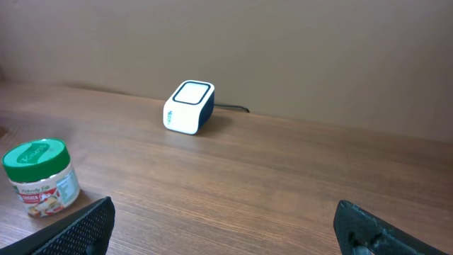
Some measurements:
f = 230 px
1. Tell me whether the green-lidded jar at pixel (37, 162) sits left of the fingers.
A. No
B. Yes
B.
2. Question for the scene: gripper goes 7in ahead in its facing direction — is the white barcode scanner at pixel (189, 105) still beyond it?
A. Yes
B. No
A.
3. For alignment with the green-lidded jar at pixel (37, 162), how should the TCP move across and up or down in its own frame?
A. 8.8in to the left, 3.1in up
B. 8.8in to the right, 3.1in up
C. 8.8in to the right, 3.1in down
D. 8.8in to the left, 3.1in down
D.
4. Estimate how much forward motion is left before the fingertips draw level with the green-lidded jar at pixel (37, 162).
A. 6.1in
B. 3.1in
A.
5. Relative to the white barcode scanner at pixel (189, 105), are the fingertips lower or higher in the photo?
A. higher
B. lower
B.
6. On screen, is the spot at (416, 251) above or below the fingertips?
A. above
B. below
B.
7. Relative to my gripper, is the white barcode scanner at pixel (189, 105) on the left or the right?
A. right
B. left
B.
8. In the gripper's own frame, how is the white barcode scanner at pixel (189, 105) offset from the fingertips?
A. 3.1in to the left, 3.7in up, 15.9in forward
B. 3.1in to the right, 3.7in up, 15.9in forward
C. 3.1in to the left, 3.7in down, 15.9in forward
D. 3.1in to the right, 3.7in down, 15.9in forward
C.
